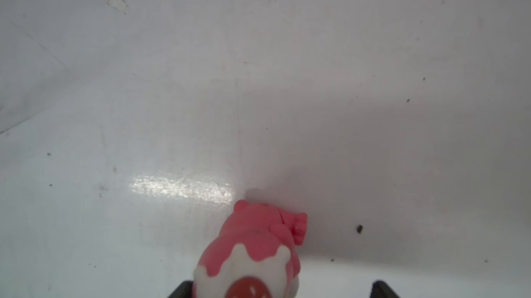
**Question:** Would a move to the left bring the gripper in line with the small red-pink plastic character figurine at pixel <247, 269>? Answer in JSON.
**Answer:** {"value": true}

